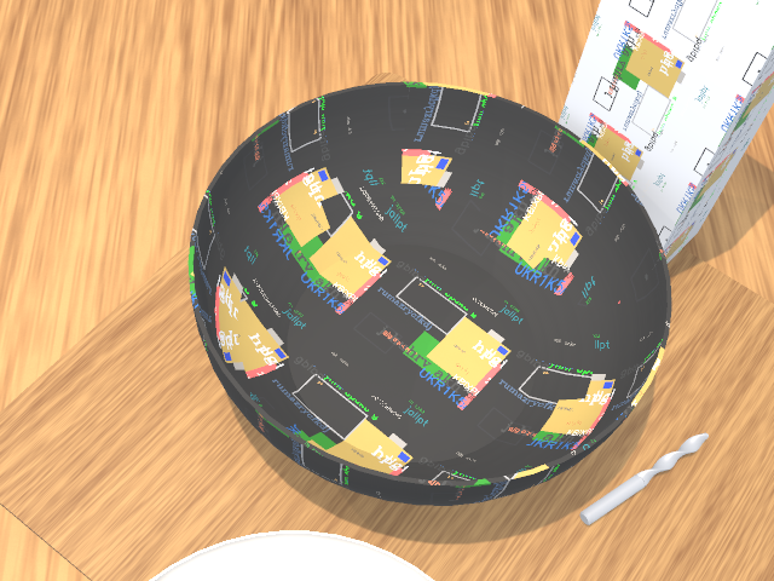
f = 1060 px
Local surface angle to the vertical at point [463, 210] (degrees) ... 43
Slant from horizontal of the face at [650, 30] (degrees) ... 90
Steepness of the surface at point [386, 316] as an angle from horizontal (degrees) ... 0
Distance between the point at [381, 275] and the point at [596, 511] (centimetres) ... 16.4
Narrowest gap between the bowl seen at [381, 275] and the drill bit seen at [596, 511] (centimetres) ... 3.3
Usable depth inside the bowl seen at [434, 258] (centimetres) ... 7.8
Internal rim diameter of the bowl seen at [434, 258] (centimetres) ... 21.3
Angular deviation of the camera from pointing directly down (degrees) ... 34
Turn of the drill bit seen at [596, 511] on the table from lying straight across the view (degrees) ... 35
